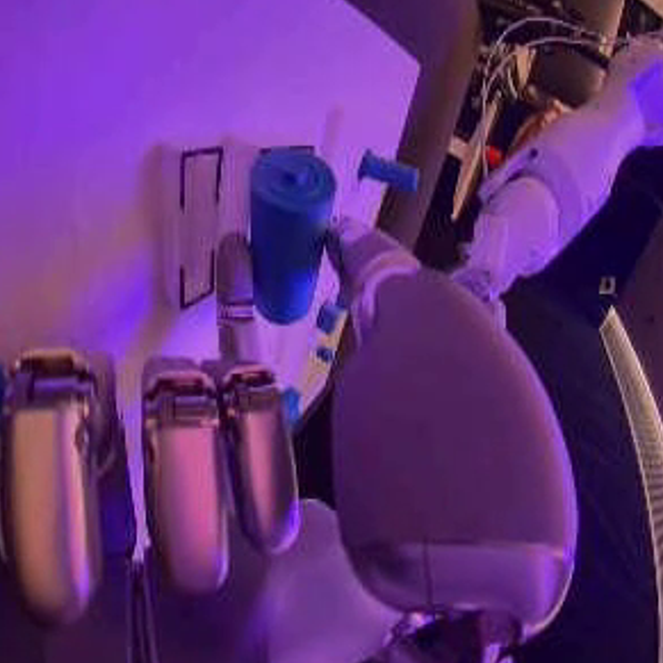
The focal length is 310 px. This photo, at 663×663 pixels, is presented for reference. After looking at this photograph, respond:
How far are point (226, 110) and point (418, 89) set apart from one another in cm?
26.9

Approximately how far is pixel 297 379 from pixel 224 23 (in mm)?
290

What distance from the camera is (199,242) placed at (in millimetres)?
128

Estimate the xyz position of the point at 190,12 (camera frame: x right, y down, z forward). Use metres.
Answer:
(-0.045, -0.087, 0.075)

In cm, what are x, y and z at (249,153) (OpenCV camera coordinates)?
(-3.8, -6.7, 13.2)

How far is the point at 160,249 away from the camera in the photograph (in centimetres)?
11.1

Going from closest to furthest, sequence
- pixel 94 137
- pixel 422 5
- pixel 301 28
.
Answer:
pixel 94 137 < pixel 301 28 < pixel 422 5

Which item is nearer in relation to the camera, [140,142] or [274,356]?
[140,142]

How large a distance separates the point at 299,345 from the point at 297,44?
214 millimetres

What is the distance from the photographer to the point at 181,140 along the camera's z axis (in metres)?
0.098

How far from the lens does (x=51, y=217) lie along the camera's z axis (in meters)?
0.066

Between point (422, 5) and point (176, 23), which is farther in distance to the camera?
point (422, 5)

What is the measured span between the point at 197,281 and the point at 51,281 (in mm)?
69

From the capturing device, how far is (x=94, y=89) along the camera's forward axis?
62mm

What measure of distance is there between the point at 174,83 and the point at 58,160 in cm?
4.5

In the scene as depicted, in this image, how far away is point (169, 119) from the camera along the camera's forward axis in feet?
0.294

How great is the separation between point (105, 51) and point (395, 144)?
280 millimetres

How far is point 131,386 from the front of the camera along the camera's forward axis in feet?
0.411

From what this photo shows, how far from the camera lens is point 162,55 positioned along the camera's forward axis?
7.5 centimetres

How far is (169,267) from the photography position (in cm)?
12.0

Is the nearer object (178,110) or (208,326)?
(178,110)

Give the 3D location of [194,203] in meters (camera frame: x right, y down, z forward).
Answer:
(-0.057, -0.043, 0.117)

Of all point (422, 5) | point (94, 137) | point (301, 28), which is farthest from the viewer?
point (422, 5)
